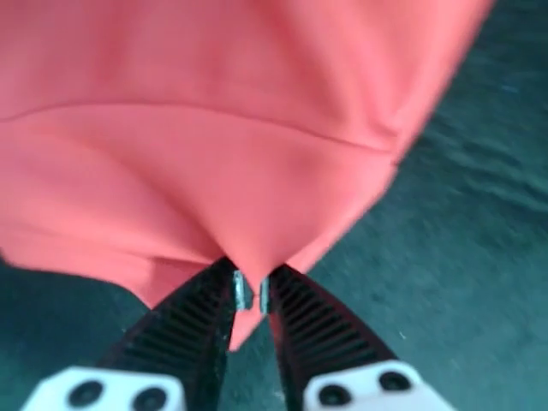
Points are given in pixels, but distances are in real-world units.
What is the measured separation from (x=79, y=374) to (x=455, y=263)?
0.412 feet

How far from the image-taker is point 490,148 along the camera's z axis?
121 mm

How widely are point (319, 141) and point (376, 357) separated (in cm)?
6.7

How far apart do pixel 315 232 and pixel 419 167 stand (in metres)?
0.041

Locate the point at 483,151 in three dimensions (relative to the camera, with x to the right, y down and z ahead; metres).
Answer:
(0.062, -0.017, 0.122)

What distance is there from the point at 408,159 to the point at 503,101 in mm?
31

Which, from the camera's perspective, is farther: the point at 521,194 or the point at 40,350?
the point at 40,350

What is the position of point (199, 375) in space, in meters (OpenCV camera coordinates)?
(-0.018, 0.035, 0.080)

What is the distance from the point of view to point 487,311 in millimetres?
156

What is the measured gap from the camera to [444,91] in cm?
11.1

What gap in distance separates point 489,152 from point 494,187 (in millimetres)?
13

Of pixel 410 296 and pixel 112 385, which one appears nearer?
pixel 112 385

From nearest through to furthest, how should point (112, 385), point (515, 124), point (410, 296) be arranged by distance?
point (112, 385) < point (515, 124) < point (410, 296)

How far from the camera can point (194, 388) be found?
77 millimetres

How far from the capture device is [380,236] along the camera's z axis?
0.141 m

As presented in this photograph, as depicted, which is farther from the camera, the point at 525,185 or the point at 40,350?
the point at 40,350

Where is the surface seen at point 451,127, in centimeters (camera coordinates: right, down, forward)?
(5.1, -2.4, 11.8)

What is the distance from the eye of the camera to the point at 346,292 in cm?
15.6

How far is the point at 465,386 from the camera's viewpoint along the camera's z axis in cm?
18.1

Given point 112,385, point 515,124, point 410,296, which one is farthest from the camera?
point 410,296

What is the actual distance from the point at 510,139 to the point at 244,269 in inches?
3.65

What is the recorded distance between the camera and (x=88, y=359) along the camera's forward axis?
0.631 ft

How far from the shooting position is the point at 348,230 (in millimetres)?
140
